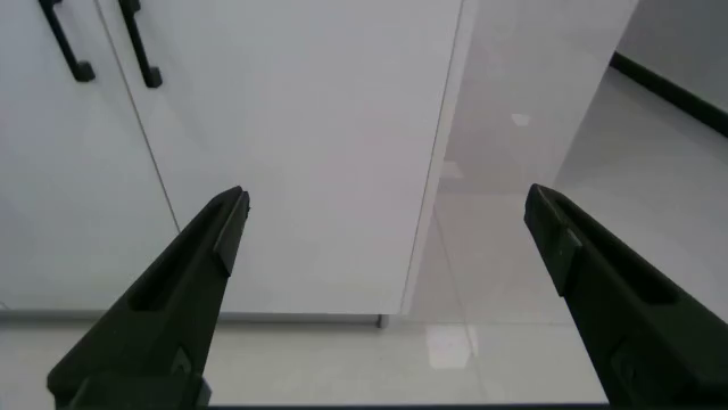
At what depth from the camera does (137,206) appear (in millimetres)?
586

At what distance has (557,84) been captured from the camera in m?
1.015

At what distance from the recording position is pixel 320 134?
506 millimetres

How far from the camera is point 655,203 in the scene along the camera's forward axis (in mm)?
1176

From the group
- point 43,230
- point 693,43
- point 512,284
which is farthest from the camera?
point 693,43

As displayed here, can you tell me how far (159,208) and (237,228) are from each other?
0.558 m

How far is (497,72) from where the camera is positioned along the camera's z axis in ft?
3.255

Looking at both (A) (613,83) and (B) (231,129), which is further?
(A) (613,83)

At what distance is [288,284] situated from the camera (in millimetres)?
718

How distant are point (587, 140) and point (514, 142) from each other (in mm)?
446

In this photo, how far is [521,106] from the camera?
3.458 feet

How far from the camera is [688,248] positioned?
105.6cm

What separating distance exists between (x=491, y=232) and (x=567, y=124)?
406mm

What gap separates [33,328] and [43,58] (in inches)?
24.72

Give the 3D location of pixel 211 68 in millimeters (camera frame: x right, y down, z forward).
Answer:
(-177, -164, 445)

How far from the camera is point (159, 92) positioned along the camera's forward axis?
463 mm

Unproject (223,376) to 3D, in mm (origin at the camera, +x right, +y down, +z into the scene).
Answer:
(-268, 338, 736)

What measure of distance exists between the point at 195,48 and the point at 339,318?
593 millimetres

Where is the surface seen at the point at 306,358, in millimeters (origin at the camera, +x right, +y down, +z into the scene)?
(-107, 314, 765)

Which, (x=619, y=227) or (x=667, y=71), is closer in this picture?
(x=619, y=227)

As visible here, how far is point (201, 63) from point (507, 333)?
797mm

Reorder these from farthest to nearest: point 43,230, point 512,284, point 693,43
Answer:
point 693,43 → point 512,284 → point 43,230
